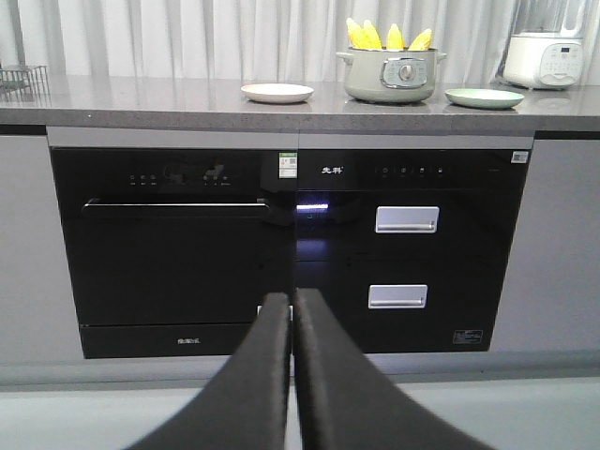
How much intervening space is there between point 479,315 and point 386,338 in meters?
0.274

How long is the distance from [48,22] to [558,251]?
174.6 cm

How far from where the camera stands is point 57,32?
160.7 centimetres

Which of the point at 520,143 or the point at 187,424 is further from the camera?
the point at 520,143

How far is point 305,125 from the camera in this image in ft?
3.616

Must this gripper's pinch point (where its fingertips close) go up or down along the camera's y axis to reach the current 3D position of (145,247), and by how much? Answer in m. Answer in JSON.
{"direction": "down", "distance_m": 0.078}

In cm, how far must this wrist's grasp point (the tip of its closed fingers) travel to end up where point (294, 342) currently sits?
4.0

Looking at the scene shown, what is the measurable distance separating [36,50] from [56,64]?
74 millimetres

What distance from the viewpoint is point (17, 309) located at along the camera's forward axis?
1238 mm

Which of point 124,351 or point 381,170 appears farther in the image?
point 124,351

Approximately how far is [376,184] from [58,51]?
1.211 m

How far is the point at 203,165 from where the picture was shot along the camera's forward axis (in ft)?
3.674

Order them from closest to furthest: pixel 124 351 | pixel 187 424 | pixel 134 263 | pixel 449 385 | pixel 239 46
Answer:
pixel 187 424 → pixel 134 263 → pixel 124 351 → pixel 449 385 → pixel 239 46

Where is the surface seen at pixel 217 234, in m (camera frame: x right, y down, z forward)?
(-0.187, 0.075, 1.192)

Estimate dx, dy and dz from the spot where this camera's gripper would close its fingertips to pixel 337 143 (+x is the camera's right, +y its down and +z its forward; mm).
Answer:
(116, -180, 1009)

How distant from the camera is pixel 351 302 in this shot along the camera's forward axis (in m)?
1.307

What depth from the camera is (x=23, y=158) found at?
3.559 feet

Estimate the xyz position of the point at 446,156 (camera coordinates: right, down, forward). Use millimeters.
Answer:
(389, -123, 1163)

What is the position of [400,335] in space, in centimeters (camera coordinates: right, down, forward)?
(32.3, 37.9, 136.9)

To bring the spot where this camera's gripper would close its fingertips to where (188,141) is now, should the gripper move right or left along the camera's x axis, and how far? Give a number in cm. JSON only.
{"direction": "left", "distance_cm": 23.8}

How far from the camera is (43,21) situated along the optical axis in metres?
1.581

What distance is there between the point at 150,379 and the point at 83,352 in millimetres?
201

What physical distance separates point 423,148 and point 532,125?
0.264 m

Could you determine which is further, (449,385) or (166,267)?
(449,385)

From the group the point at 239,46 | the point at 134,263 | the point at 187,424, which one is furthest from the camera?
the point at 239,46

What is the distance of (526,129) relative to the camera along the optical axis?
1142 mm

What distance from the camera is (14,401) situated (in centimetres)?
130.6
